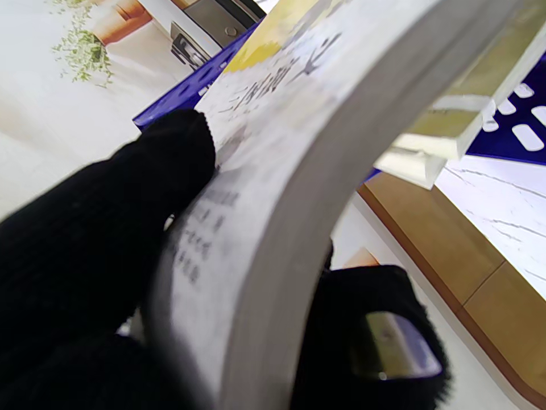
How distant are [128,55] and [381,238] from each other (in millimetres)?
674

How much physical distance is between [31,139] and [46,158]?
2.18 inches

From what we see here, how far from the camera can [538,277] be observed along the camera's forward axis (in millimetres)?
476

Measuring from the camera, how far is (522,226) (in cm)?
43.9

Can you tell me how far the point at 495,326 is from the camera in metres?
0.684

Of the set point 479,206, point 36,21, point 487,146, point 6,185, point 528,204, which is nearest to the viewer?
point 487,146

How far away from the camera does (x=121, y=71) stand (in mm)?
656

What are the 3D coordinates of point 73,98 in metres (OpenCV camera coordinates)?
(-0.430, -0.229, 0.631)

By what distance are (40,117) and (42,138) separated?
0.050 meters

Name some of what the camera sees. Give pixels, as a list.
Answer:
- book (273, 188)

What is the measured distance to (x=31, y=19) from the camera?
2.197 ft

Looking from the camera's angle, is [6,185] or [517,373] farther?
[517,373]

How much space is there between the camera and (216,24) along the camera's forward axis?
0.691 meters

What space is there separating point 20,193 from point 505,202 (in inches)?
32.23

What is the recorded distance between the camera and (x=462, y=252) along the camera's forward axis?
694 mm

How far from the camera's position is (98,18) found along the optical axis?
2.244 ft

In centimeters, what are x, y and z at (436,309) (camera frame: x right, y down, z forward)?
(33.6, 21.7, 67.7)

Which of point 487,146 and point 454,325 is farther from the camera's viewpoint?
point 454,325
